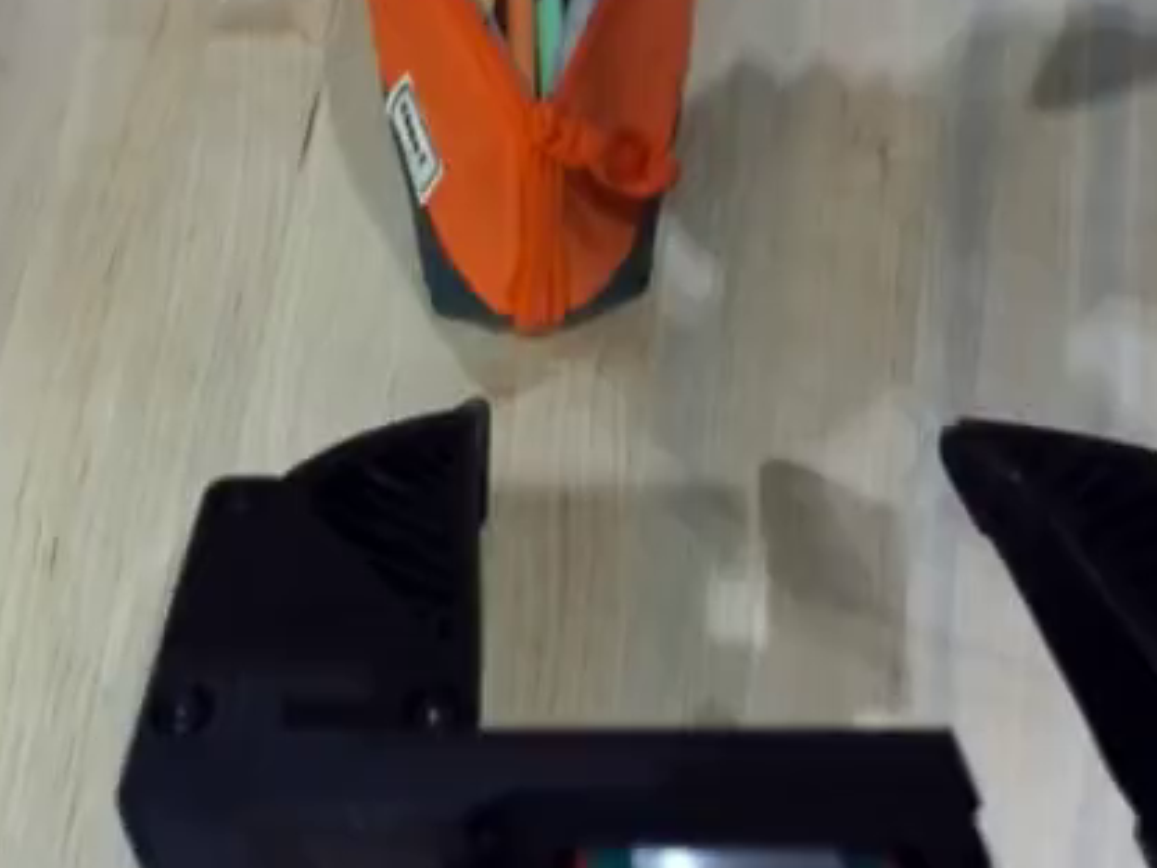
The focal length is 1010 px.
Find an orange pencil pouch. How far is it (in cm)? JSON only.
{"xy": [538, 171], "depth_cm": 28.2}
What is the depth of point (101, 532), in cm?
34.8
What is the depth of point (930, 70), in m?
0.379
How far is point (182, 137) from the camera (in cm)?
38.0
